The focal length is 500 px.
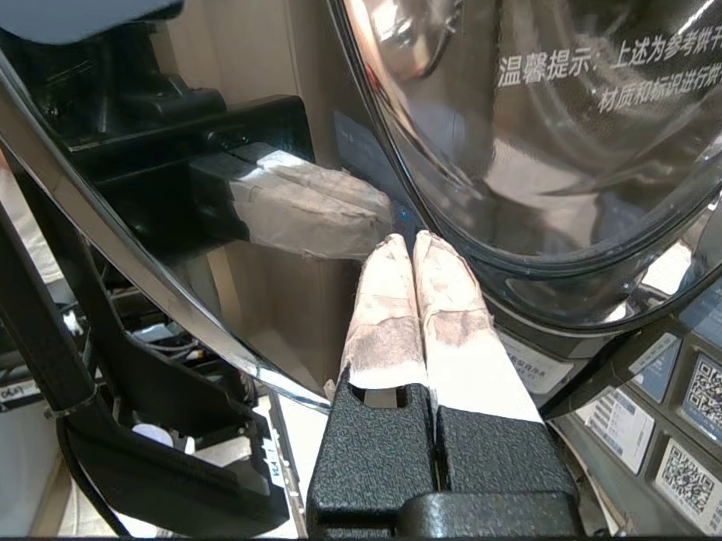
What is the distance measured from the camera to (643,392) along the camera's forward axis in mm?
620

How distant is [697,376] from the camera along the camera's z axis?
0.542 m

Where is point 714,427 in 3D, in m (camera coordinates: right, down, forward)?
(0.383, 0.170, 0.537)

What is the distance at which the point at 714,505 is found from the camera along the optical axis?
1.840 feet

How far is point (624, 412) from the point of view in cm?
66.4

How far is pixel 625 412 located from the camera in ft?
2.168

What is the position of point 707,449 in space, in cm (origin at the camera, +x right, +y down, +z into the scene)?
(38.6, 20.0, 55.2)

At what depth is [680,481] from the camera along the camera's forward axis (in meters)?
0.601

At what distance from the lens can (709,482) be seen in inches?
22.06

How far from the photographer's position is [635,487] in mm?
678

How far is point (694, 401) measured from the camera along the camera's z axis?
21.89 inches
